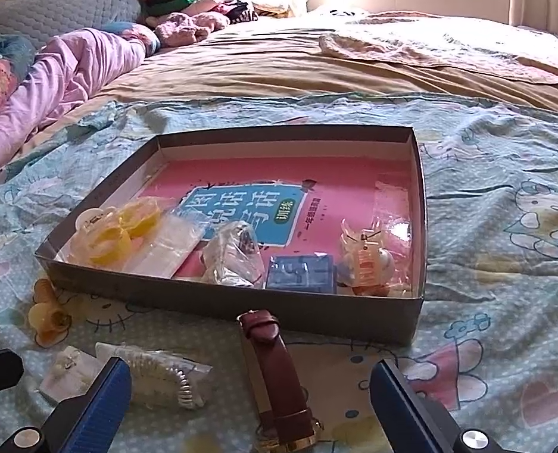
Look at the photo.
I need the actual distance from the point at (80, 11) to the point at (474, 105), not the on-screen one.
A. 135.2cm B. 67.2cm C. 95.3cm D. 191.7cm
D
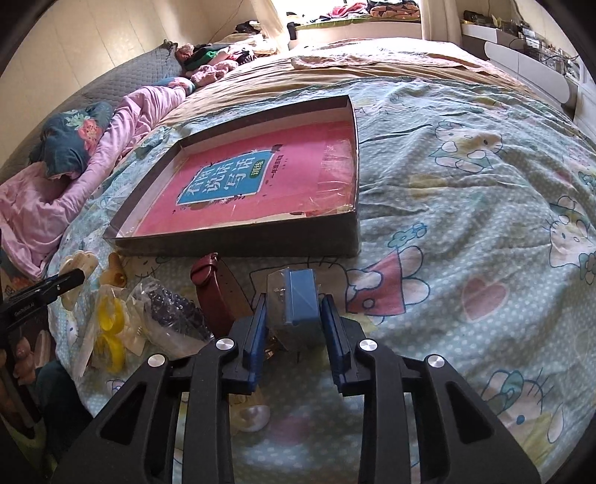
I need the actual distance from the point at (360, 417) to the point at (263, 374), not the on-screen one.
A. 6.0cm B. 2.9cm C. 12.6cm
A
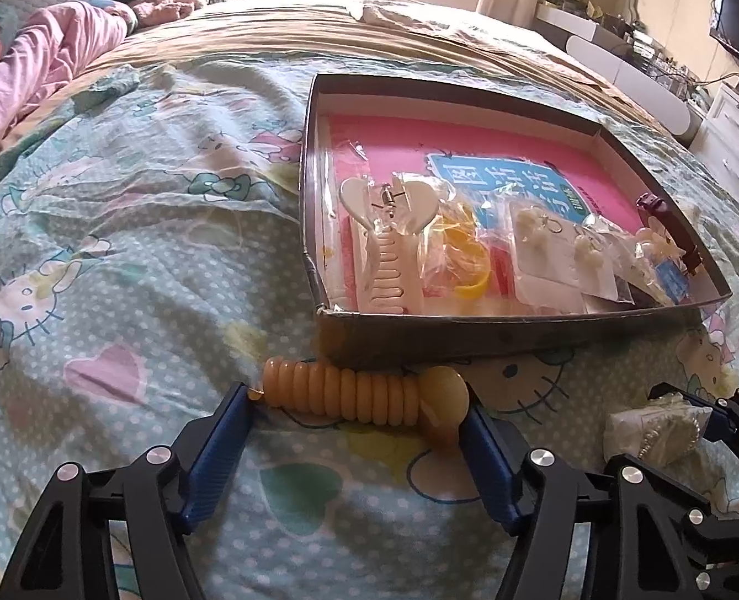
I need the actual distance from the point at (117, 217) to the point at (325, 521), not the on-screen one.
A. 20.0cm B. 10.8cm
A
